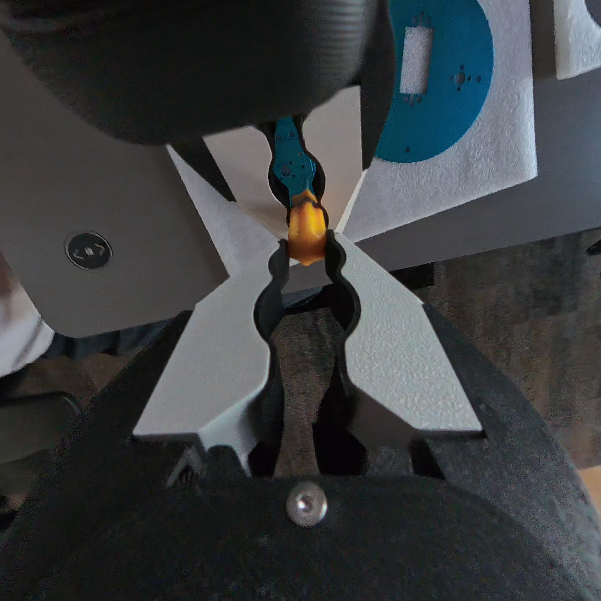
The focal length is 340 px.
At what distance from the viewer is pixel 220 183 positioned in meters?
0.149

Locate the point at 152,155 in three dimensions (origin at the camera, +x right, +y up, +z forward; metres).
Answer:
(-0.110, 0.110, 0.245)

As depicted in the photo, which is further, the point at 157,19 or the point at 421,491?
the point at 421,491

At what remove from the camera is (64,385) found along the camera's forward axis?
1.225 meters

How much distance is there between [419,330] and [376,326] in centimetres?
1.1

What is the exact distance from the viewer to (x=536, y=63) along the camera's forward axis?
0.770ft

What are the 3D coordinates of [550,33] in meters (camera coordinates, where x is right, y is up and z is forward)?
(0.187, 0.200, 0.225)

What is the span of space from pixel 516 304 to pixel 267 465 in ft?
3.534

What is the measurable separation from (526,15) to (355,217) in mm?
186

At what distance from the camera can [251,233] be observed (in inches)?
10.96

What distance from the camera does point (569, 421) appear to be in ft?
5.027

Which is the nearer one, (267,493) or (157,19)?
(157,19)

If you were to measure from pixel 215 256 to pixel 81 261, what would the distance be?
0.354ft

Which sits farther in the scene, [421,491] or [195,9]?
[421,491]

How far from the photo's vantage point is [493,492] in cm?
5.7

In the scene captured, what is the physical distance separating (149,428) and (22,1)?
65 millimetres

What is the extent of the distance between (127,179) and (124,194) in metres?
0.012

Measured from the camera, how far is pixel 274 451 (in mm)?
628

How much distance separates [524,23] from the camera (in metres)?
0.219

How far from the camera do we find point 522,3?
0.699ft

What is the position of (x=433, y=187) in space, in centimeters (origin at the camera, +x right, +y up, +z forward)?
(11.3, 9.7, 27.3)
